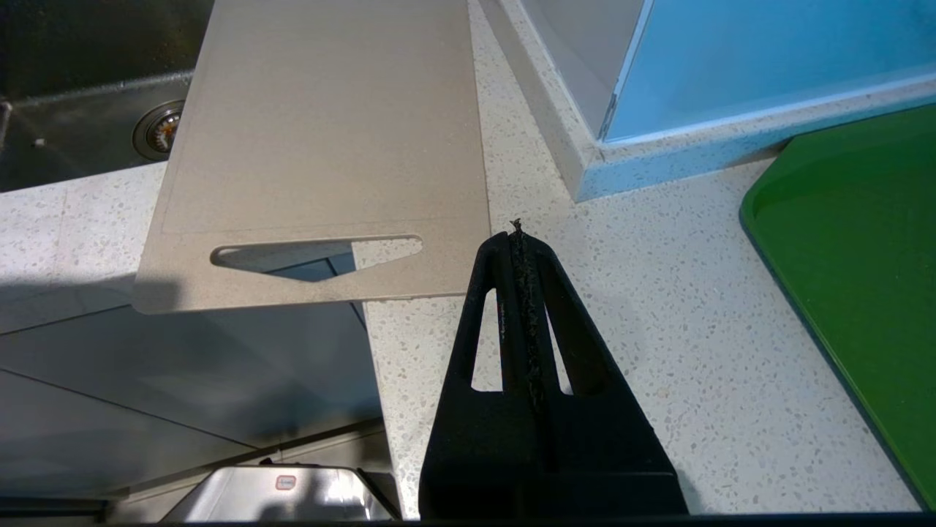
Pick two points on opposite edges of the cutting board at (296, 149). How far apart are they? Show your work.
Actual size ≈ 25.5 cm
Opposite edges: (170, 157), (481, 139)
Size in pixels = √((481 - 170)² + (157 - 139)²) = 312 px
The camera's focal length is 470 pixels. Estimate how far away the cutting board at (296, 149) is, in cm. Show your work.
Depth = focal length × actual size / size in pixels = 470 × 25.5 / 312 = 38.4 cm
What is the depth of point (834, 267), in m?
0.351
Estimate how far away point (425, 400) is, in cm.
29.7
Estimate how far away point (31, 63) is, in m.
0.671
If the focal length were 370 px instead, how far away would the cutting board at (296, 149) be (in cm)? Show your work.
Depth = focal length × actual size / size in pixels = 370 × 25.5 / 312 = 30.2 cm
